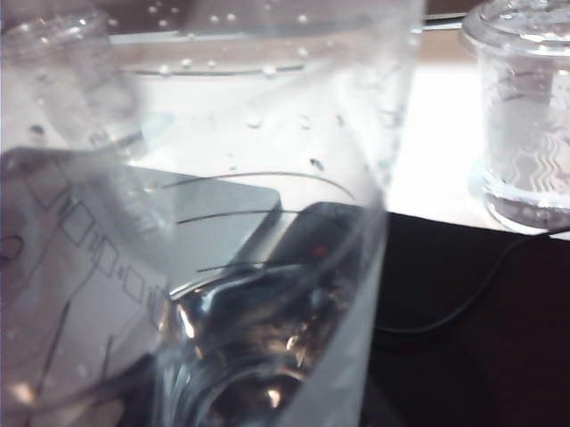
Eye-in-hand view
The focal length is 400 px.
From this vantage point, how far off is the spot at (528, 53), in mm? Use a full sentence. The spot at (528, 53) has a depth from the camera of 155 mm.
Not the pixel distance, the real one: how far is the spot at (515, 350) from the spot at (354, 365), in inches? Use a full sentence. The straight-line distance between the spot at (515, 350) and the spot at (354, 365) is 2.5 in.
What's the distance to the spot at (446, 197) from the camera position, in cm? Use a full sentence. From the viewpoint of this photo, the spot at (446, 197) is 25.3 cm away.
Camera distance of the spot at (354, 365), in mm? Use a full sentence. Seen from the camera, the spot at (354, 365) lies at a depth of 174 mm.
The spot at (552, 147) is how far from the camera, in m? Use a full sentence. In camera coordinates, the spot at (552, 147) has a depth of 0.176 m.
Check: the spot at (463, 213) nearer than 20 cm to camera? no
